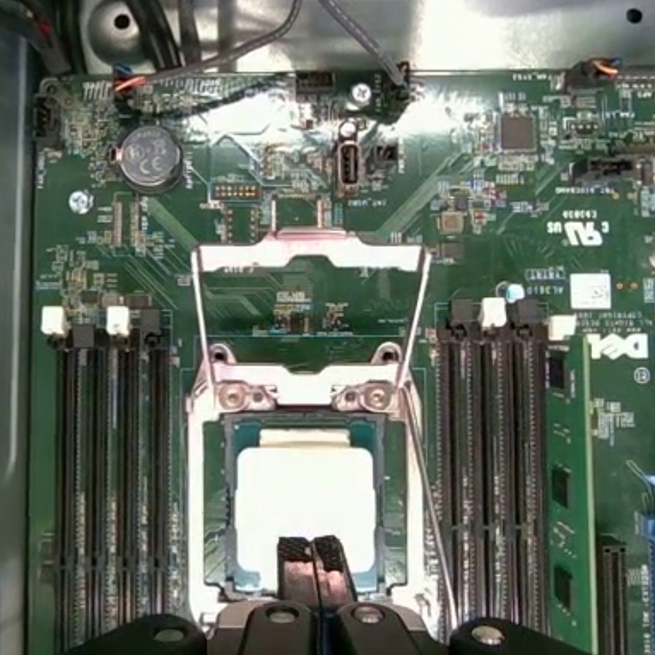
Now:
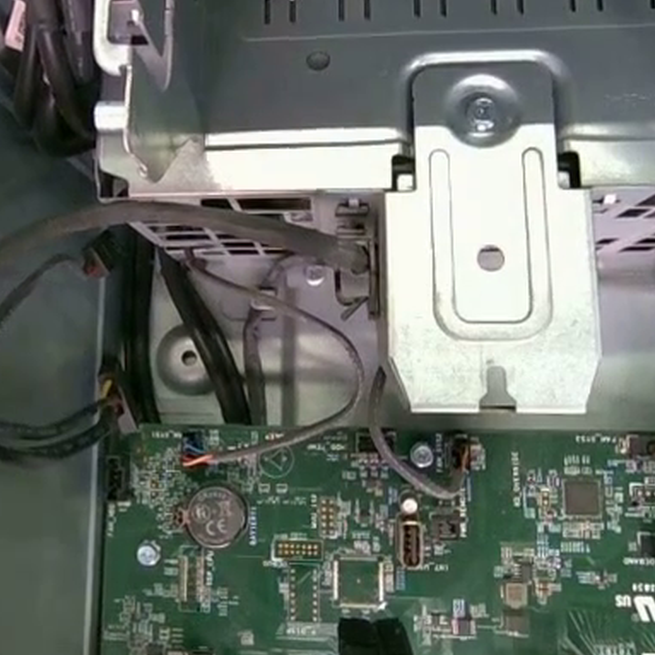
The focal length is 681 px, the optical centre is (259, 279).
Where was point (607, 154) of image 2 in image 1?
out of view
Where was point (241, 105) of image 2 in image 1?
out of view
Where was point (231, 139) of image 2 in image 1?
out of view
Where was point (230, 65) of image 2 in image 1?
out of view
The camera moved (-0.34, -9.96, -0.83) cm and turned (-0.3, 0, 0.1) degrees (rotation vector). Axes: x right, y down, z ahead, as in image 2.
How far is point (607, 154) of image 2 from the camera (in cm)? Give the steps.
In image 1: out of view, so can't triangulate
Depth by eye ~ 15.2 cm
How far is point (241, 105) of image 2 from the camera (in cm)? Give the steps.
In image 1: out of view, so can't triangulate
Depth by eye ~ 15.7 cm
